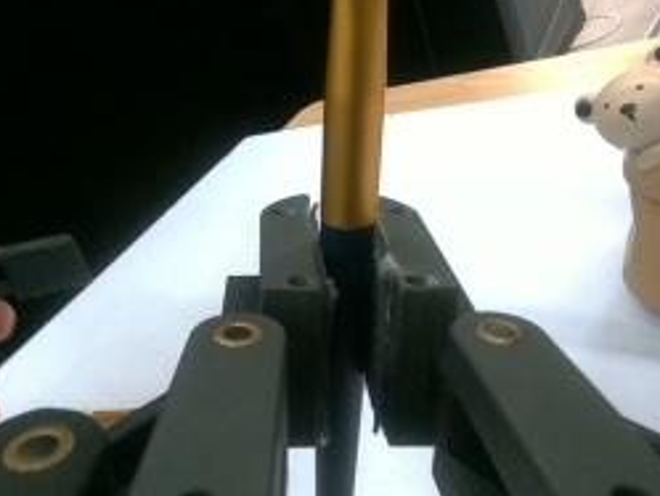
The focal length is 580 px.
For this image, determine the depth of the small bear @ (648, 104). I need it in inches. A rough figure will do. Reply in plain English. Looking through the camera, the small bear @ (648, 104) is about 7 inches away.
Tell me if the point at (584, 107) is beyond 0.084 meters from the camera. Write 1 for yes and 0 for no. 1
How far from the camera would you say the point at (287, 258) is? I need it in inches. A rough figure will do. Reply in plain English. The distance between the lens and the point at (287, 258) is 4 inches.
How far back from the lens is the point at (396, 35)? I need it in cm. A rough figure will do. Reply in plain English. The camera is separated from the point at (396, 35) by 140 centimeters.
